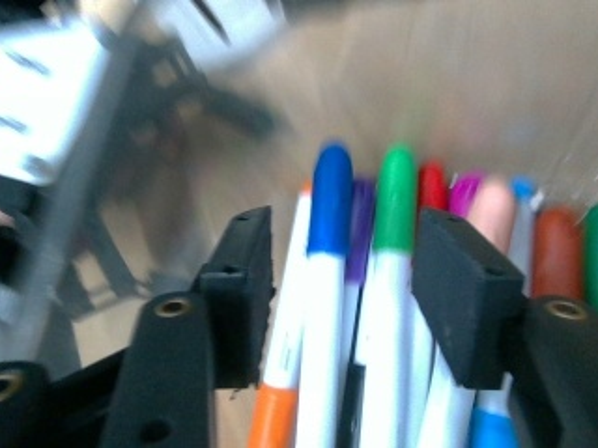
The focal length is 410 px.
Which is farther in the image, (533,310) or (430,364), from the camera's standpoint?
(430,364)

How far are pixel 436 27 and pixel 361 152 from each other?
0.077 m

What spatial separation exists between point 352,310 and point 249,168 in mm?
114

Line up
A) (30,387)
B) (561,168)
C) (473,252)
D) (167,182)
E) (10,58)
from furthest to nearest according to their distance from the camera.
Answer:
(167,182)
(561,168)
(10,58)
(473,252)
(30,387)

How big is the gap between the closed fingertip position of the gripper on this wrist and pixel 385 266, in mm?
52

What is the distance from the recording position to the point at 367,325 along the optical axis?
158 mm

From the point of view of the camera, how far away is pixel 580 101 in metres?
0.175

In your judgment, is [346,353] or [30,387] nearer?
[30,387]

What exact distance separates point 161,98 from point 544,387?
222 millimetres

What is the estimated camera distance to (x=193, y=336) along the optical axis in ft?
0.218

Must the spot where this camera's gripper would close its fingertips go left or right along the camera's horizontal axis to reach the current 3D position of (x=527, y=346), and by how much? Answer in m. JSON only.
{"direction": "right", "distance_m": 0.028}

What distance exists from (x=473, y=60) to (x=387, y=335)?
0.467ft

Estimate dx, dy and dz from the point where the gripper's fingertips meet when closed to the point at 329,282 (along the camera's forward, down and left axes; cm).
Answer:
(4.3, 1.6, -0.2)

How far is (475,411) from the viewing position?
13.9cm

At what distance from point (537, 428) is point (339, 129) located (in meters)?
0.177

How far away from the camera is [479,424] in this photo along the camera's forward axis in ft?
0.448

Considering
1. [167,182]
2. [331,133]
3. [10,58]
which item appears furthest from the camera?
[167,182]

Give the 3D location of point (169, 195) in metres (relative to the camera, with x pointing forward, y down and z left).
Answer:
(0.258, -0.018, 0.082)

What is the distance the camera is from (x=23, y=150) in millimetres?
139

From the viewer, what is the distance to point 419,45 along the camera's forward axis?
0.213 metres

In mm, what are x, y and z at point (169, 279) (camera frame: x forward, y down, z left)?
(240, 32, 76)

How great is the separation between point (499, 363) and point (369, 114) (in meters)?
0.161

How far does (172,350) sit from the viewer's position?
63mm

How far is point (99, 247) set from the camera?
195mm

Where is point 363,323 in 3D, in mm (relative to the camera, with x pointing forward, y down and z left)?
(160, 39, -25)

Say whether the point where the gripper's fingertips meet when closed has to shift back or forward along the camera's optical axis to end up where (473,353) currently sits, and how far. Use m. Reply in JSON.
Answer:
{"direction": "back", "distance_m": 0.034}

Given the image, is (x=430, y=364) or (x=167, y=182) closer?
(x=430, y=364)
